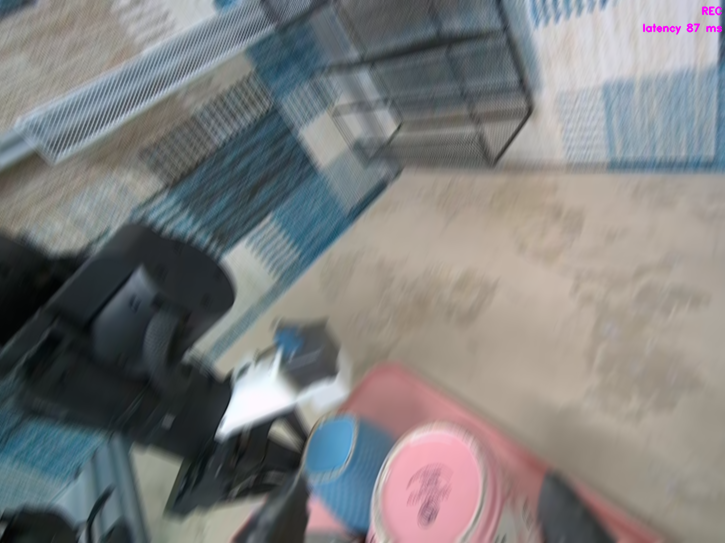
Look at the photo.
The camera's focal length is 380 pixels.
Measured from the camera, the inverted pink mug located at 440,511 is 210 mm away.
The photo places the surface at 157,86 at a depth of 644 mm.
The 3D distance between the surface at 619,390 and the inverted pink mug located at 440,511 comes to 202 mm.
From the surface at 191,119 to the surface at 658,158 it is 739 mm.
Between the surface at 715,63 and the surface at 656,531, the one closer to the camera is the surface at 656,531.
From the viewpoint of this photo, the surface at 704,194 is 380 mm away.
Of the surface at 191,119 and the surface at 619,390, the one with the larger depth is the surface at 191,119.
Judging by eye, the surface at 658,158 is 468 mm from the camera.
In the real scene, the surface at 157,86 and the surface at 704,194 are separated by 761 mm, point to point.
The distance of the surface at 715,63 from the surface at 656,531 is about 448 mm.
